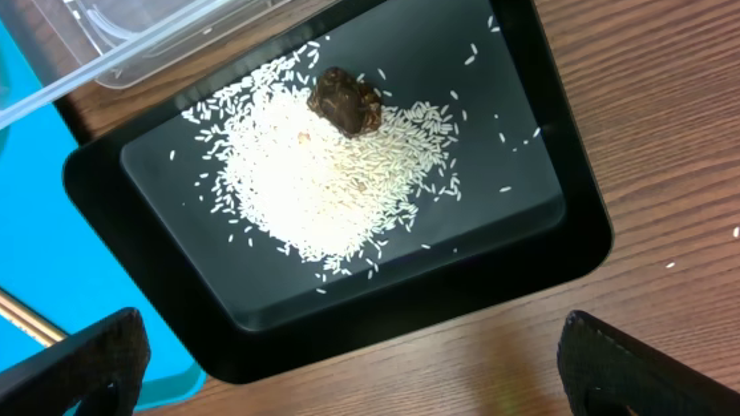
Q: how far are the fingertips from the black tray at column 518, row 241 (millimetres)?
A: 211 millimetres
